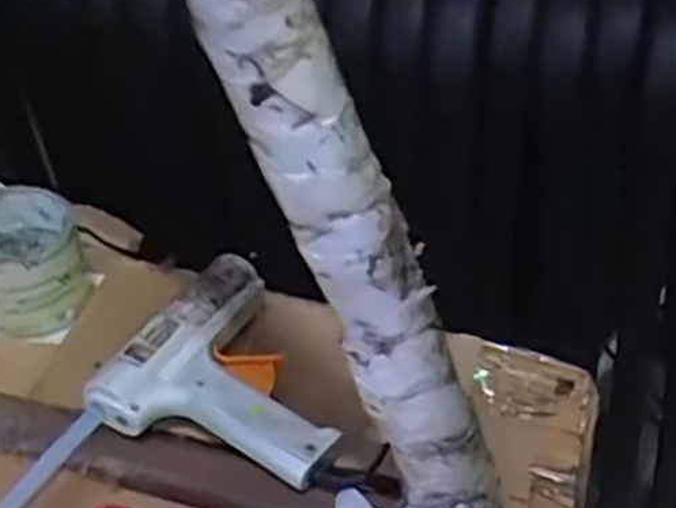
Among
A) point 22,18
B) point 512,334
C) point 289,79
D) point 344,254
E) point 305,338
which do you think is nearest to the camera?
point 289,79

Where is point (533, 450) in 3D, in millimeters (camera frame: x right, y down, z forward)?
(141, 141, 695)

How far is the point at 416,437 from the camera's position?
22.54 inches

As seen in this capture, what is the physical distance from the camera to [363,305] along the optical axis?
0.521 m

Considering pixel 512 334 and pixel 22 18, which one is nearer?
pixel 22 18

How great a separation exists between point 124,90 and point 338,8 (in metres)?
0.291

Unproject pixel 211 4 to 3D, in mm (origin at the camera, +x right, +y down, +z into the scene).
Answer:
(-55, -108, 436)

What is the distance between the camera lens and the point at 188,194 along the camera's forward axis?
1137 mm

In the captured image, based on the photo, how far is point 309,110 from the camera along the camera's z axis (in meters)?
0.455

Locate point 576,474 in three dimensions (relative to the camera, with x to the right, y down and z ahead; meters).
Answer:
(0.167, 0.155, 0.677)

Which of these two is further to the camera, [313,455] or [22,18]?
[22,18]

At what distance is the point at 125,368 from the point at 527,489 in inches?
11.43

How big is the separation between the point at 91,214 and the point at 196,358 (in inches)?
13.50

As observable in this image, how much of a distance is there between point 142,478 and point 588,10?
2.301 ft

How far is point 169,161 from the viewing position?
3.659ft

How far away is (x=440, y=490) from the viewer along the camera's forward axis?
59.7cm

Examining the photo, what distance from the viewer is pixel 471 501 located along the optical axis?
1.940 ft

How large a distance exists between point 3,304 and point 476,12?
60.2 cm

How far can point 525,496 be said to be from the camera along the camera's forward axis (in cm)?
66.1

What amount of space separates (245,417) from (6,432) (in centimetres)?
16.8

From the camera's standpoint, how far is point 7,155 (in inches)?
46.89

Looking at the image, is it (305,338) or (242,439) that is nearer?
(242,439)

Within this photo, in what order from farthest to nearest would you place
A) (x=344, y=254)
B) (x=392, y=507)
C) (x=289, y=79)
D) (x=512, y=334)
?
(x=512, y=334) → (x=392, y=507) → (x=344, y=254) → (x=289, y=79)
